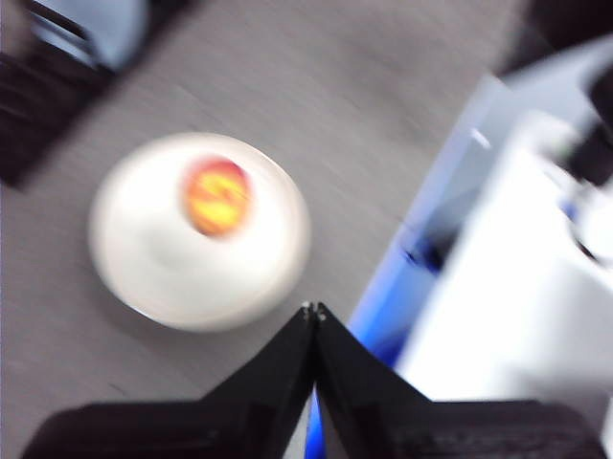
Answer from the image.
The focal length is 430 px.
**Question:** Not the pixel distance, the real one: how far is the white plate at <199, 231> from the point at <237, 20>?
**Answer:** 30.8 centimeters

**Question:** Checking: how far is the point at <144, 40> from my camera right now?
**Answer:** 53.2 centimeters

**Question:** Nearer to camera: the point at <526, 295>, or the point at <306, 53>?
**Answer:** the point at <526, 295>

**Question:** How much distance separates the camera from the white plate at <199, 231>?
**Answer:** 45.4 centimeters

**Question:** Depth reading at the point at <132, 73>?
**Answer:** 53.8 centimeters

